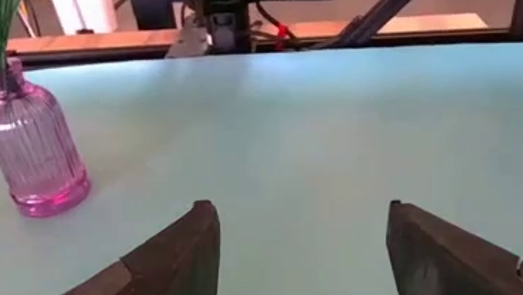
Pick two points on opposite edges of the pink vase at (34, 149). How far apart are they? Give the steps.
Physical span ≈ 12.3 cm
Edge pixels: (0, 73), (61, 210)
Apparent span = sqrt((61 - 0)^2 + (210 - 73)^2) = 150 px
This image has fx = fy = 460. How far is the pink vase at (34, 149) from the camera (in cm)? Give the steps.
Distance from the camera = focal length * physical span / apparent span = 460 * 12.3 / 150 = 37.7 cm
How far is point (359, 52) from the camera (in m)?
0.587
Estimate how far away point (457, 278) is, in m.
0.075
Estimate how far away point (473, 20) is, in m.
0.694
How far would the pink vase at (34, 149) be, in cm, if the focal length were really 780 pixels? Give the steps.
Distance from the camera = focal length * physical span / apparent span = 780 * 12.3 / 150 = 64.0 cm
